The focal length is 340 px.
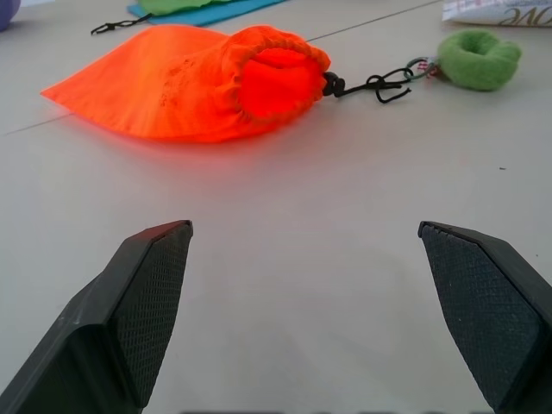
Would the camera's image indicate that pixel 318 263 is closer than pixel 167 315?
No

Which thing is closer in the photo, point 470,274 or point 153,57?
point 470,274

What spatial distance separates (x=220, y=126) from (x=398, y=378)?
14.9 centimetres

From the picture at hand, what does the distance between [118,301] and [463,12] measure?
16.43 inches

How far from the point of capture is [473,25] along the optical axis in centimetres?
33.6

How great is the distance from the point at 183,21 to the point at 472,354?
45.1cm

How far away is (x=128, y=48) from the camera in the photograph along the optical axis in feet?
0.904

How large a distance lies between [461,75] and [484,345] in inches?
9.23

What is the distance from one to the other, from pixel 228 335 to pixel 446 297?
72 mm

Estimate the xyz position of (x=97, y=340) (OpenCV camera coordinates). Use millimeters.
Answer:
(-30, 23, 58)

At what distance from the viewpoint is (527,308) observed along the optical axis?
0.060 metres

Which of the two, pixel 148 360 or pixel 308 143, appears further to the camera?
pixel 308 143

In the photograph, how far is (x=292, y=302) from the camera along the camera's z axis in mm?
132

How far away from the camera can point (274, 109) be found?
213mm

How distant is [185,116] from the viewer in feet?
0.643

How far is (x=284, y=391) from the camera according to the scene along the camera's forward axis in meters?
0.111

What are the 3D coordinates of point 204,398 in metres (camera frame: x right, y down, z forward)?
(-0.021, 0.058, 0.103)

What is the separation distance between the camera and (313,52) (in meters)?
0.214

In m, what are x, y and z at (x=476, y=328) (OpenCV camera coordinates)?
(0.045, 0.027, 0.075)

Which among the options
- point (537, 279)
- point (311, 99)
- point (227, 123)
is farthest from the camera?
point (311, 99)

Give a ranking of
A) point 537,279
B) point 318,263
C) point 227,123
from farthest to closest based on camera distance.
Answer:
point 227,123 → point 318,263 → point 537,279

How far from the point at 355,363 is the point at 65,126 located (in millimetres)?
253

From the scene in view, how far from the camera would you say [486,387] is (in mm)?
70
